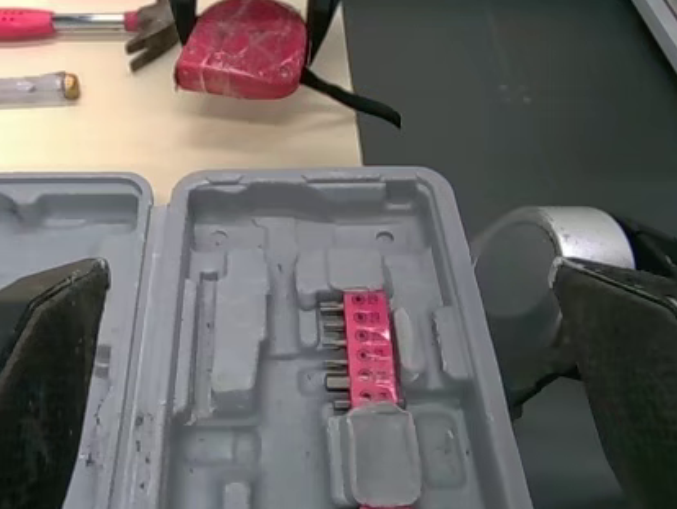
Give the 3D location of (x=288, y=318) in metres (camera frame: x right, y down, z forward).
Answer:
(-0.019, 0.024, 0.240)

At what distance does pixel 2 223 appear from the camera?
0.873 ft

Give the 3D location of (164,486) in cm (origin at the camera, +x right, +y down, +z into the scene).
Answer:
(-5.5, 7.3, 19.9)

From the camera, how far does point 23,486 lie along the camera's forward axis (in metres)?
0.064

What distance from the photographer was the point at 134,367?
22.0 centimetres

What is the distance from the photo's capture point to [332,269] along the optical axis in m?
0.247

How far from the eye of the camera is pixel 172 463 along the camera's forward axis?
0.205 meters

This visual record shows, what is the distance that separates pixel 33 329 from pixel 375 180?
0.205 meters

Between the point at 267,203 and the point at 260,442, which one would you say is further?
the point at 267,203

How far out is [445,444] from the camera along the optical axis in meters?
0.216

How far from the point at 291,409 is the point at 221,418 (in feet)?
0.079

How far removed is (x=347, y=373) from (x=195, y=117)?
0.166 metres

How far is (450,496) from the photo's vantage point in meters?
0.207

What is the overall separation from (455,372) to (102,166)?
18.9 centimetres

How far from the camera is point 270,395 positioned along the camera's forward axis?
0.223 metres

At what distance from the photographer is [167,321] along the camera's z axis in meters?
0.227

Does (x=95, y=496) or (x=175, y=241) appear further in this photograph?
(x=175, y=241)

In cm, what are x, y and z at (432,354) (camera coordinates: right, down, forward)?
(3.3, 3.5, 23.1)

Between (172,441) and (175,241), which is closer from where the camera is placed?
(172,441)

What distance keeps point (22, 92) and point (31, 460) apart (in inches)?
11.74

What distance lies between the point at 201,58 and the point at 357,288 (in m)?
0.125
